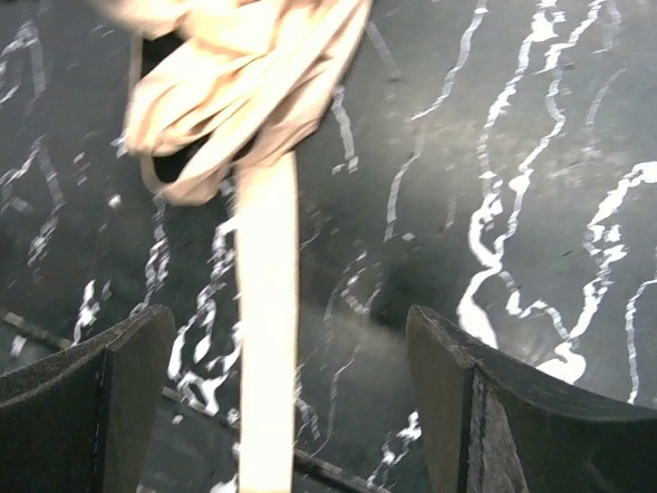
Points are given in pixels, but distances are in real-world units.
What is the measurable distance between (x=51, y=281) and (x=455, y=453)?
0.910 feet

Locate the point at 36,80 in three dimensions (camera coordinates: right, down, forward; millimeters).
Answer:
(-174, -99, 282)

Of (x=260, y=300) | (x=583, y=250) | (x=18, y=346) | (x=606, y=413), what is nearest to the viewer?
(x=606, y=413)

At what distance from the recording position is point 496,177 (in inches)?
9.21

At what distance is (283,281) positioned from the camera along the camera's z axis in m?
0.26

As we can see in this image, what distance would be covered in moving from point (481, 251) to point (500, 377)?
159 mm

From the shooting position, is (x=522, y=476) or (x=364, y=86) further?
(x=364, y=86)

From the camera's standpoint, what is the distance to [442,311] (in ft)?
0.80

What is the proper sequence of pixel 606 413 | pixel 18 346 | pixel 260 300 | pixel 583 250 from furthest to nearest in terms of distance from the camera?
pixel 18 346 → pixel 260 300 → pixel 583 250 → pixel 606 413

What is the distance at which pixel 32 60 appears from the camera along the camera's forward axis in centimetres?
28.2

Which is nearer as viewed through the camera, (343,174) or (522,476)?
(522,476)

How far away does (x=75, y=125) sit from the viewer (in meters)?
0.28

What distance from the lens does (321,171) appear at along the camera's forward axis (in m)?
0.25

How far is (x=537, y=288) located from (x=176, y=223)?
192 millimetres

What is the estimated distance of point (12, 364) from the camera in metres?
0.31

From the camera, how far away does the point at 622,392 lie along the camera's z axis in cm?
22.9

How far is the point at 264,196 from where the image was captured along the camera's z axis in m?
0.26

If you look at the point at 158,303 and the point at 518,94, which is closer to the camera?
the point at 518,94

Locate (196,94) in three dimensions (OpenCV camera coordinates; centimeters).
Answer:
(-5.7, -6.6, 21.0)

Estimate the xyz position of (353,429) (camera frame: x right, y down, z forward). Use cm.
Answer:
(1.3, 9.9, 25.9)

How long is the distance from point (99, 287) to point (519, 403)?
27.0cm

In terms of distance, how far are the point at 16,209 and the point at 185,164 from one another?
145mm

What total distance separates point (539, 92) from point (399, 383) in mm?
156
